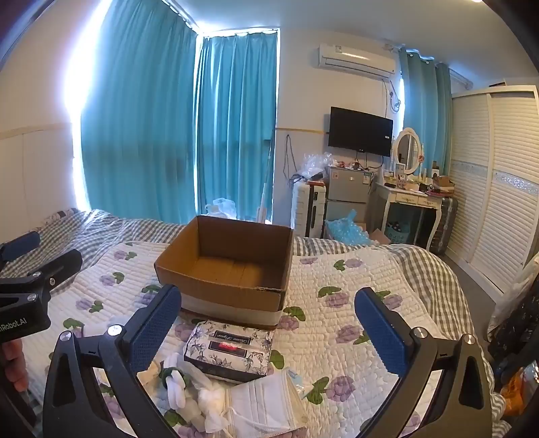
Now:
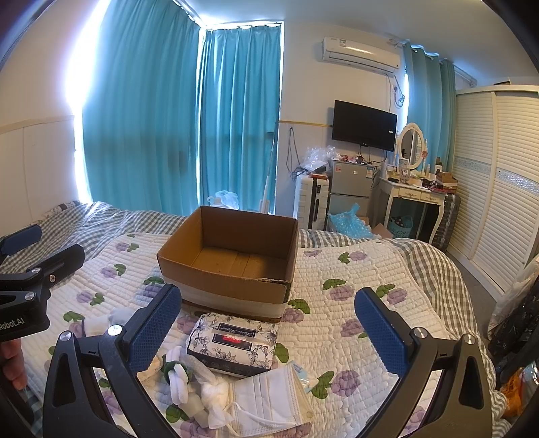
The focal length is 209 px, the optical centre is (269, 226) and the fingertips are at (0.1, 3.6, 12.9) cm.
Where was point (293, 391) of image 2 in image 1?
[287, 397]
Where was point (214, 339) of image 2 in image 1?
[210, 346]
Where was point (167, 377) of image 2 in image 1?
[165, 382]
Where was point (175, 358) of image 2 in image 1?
[173, 364]
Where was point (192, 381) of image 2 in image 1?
[189, 387]
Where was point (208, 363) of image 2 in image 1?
[204, 369]
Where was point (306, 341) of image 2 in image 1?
[301, 348]
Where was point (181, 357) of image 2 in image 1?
[179, 364]
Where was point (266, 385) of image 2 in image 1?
[261, 391]
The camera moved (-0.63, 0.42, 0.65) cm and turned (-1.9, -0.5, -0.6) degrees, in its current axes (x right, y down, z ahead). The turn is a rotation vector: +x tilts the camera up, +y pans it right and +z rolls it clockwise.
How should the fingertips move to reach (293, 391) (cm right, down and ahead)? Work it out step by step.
In image 1: (287, 397)
Lens distortion: too large to triangulate
Estimated depth: about 17.1 cm
Right of the camera: about 2.6 cm
Down from the camera: about 17.8 cm
From the fingertips = (right, down, depth) - fingertips = (2.6, 17.8, 17.1) - (0.1, 3.6, 12.9) = (2.5, 14.2, 4.2) cm
Is that point where the fingertips would close? no
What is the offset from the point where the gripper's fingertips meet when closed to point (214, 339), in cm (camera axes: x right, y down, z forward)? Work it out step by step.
In image 1: (210, 346)
Lens distortion: too large to triangulate
Estimated depth: about 23.7 cm
Right of the camera: about -7.2 cm
Down from the camera: about 14.8 cm
From the fingertips = (right, down, depth) - fingertips = (-7.2, 14.8, 23.7) - (0.1, 3.6, 12.9) = (-7.3, 11.2, 10.8) cm
Is that point where the fingertips would close? no
